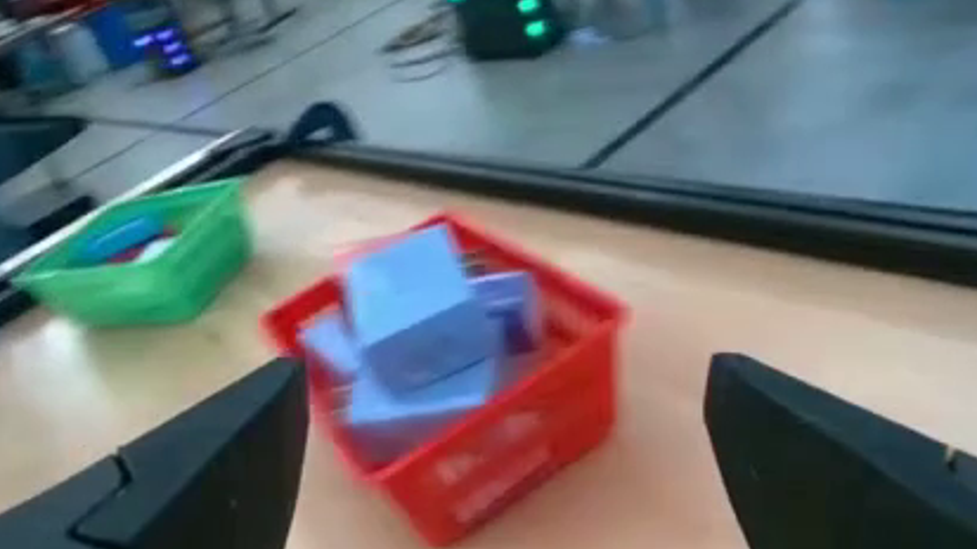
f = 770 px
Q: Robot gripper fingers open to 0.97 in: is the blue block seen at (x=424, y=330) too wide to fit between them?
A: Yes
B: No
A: A: Yes
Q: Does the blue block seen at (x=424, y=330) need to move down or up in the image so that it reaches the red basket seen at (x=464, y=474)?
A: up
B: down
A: B: down
